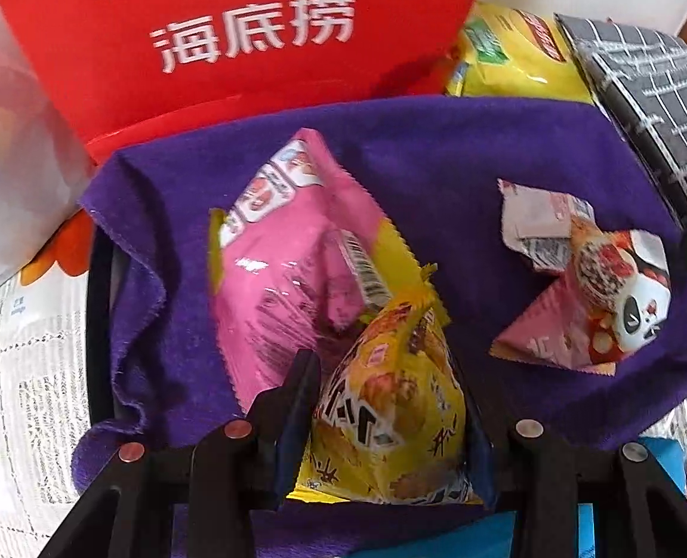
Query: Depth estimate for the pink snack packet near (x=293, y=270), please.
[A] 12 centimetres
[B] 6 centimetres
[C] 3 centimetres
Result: A
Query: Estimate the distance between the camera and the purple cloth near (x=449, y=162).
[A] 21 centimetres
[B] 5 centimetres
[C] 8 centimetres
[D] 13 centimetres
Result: A
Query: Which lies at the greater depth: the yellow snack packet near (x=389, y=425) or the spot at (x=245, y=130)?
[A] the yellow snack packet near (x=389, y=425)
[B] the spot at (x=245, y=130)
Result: B
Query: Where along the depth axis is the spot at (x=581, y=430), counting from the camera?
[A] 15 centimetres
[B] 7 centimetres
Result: A
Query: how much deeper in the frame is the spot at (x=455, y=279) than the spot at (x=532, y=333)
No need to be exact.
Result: 3 centimetres
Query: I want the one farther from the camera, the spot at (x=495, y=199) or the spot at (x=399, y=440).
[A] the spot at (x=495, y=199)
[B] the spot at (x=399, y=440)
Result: A
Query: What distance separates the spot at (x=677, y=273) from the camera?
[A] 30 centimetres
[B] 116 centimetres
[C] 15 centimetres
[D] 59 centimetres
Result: C
